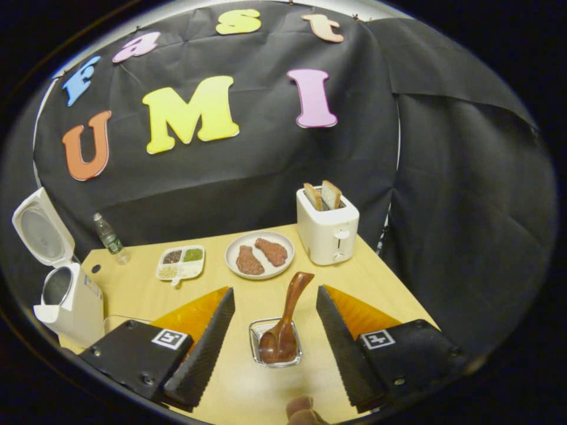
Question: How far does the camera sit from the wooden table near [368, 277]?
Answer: About 17.4 inches.

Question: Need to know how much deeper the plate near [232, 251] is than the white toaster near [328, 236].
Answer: About 4.2 inches.

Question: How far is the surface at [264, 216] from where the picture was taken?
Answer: About 30.9 inches.

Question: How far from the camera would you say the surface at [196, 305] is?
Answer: About 4.1 inches.

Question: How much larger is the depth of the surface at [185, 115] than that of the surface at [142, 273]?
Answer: About 3.4 inches.

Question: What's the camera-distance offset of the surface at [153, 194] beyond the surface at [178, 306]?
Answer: About 9.6 inches.

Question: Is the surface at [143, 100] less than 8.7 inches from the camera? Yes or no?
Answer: No.

